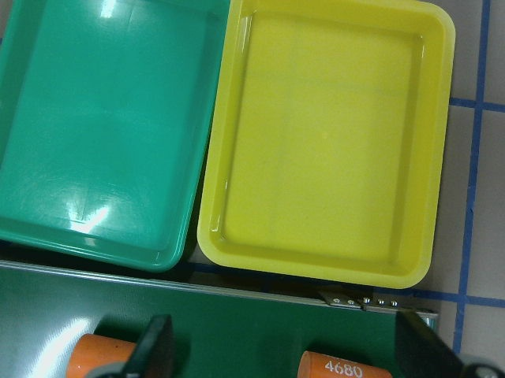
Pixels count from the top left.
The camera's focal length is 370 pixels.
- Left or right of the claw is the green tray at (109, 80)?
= left
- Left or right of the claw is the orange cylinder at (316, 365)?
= right
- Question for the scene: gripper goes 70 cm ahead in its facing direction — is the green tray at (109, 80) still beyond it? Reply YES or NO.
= NO.
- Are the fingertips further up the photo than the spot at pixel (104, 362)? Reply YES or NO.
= YES.
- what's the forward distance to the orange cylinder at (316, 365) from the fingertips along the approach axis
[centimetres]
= 17.1
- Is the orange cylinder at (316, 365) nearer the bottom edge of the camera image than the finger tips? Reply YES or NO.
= YES.
